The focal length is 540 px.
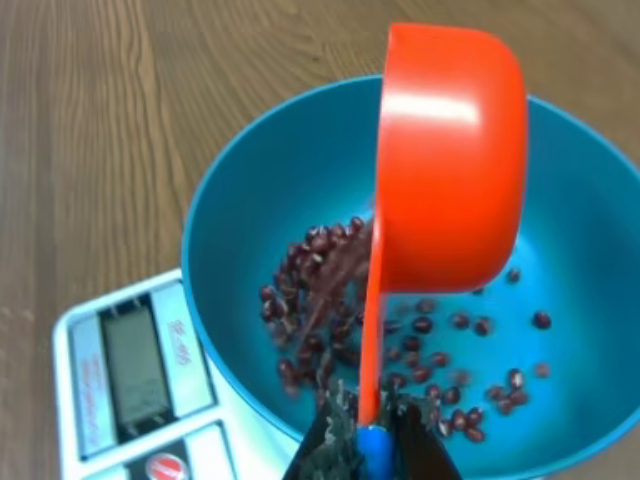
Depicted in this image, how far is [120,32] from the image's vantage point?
440mm

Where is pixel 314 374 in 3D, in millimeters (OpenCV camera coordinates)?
(-1, 51, 209)

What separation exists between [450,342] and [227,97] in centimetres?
25.0

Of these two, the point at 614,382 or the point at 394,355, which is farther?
the point at 394,355

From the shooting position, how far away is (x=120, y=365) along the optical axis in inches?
9.73

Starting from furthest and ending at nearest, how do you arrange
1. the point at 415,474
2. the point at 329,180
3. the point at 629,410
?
the point at 329,180 > the point at 629,410 > the point at 415,474

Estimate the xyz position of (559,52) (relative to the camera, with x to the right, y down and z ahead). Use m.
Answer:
(0.199, -0.156, 0.424)

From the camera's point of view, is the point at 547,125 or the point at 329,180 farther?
the point at 329,180

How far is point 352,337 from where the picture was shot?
0.701 ft

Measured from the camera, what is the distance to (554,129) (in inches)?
8.40

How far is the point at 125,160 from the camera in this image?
35.1 centimetres

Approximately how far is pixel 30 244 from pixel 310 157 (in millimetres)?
173

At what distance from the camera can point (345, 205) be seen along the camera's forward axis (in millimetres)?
259

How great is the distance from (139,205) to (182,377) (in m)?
0.13

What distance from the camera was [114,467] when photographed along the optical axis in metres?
0.22

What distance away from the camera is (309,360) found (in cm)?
21.1

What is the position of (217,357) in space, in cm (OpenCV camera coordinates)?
(-2.7, 3.2, 15.4)

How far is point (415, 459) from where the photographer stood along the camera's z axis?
67 mm

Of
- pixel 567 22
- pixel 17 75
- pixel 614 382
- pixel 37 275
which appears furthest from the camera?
pixel 567 22

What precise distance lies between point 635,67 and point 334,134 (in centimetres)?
31.9

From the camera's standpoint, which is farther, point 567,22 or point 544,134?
point 567,22

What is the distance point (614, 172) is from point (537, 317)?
0.07 meters

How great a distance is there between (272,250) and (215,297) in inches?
1.97
